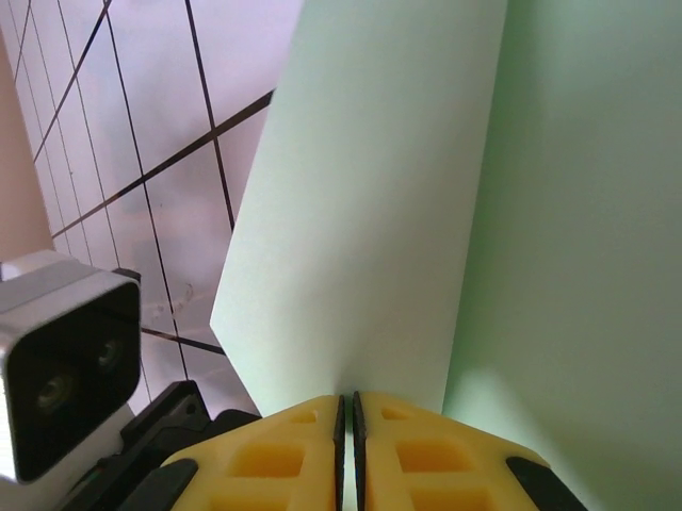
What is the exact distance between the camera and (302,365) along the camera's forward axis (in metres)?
0.11

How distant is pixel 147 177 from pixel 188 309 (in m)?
0.08

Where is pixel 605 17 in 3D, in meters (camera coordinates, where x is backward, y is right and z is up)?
(-0.070, 0.045, 0.041)

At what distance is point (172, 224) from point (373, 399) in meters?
0.18

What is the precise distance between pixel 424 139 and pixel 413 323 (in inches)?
1.55

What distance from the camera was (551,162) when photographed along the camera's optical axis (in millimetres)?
81

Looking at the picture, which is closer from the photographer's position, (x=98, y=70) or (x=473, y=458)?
(x=473, y=458)

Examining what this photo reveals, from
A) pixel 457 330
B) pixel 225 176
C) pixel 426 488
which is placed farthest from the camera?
pixel 225 176

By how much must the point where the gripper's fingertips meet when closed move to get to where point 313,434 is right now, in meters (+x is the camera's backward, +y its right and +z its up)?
(0.023, -0.007, 0.005)

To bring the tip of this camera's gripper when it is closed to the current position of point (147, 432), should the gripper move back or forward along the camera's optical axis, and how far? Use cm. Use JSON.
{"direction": "forward", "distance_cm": 5.7}

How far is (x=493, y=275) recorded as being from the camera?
0.10 m

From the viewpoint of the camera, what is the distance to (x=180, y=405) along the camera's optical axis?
171 millimetres

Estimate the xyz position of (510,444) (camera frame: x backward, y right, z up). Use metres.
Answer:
(-0.066, 0.027, -0.029)

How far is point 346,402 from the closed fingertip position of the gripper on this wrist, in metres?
0.006

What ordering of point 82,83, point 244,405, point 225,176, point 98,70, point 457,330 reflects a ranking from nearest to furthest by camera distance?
1. point 457,330
2. point 225,176
3. point 244,405
4. point 98,70
5. point 82,83

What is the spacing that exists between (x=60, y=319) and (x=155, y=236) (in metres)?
0.17

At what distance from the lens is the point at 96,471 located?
0.14 meters

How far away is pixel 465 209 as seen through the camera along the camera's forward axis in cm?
8.8

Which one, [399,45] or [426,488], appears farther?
[399,45]

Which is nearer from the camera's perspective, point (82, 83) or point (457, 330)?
point (457, 330)

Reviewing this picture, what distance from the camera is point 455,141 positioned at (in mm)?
85

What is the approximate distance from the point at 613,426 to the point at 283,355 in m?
0.08

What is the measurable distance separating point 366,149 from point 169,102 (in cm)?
15.2

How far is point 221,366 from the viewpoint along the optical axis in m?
0.22

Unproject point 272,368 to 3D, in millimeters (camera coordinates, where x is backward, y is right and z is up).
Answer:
(-120, -19, -31)

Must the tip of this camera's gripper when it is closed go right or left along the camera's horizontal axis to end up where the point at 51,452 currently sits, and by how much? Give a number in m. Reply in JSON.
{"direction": "left", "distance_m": 0.074}

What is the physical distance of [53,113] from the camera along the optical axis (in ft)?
1.32
